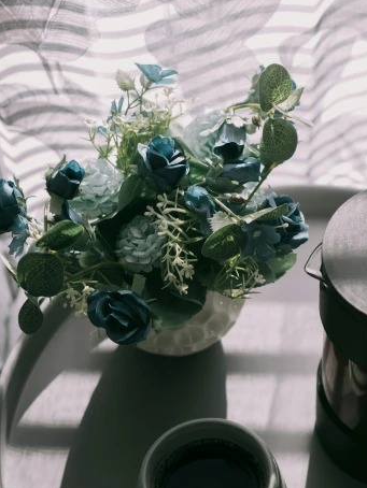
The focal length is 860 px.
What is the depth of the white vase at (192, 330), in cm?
71.0
